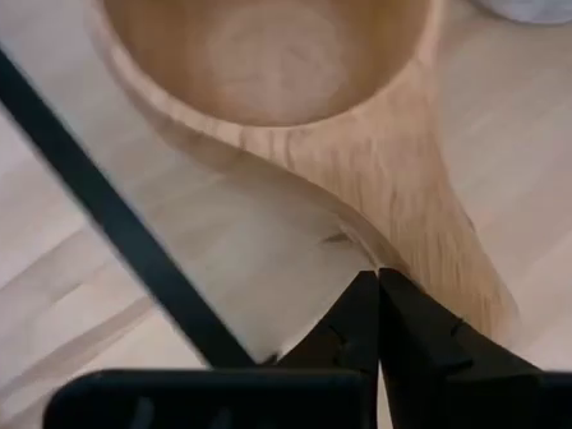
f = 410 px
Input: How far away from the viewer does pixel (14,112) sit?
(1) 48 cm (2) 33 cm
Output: 2
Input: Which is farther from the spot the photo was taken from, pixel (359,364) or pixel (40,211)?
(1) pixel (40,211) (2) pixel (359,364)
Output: 1
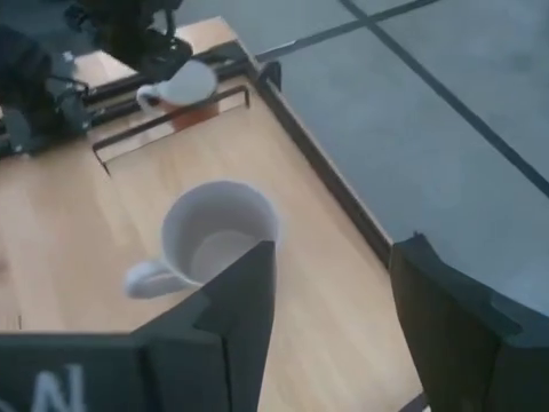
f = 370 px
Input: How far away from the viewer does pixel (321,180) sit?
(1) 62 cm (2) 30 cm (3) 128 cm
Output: 1
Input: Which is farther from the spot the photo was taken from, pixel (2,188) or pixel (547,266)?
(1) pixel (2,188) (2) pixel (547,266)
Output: 2
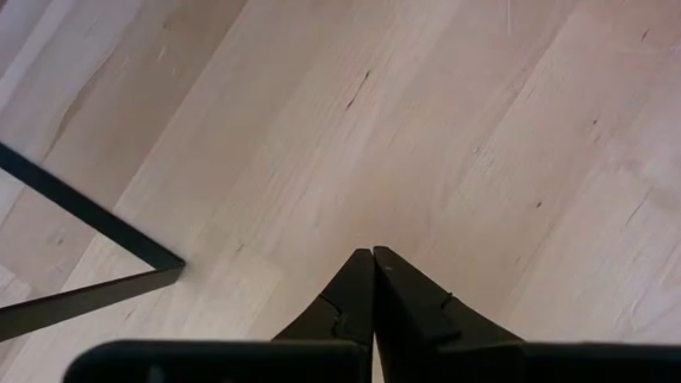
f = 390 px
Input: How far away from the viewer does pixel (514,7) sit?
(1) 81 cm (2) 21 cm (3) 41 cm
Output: 2
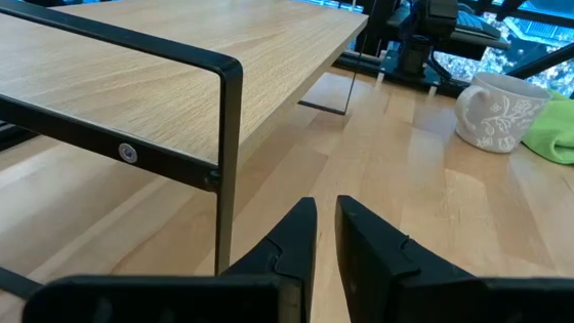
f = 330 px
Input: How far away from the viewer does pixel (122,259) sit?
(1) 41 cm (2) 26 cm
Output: 2
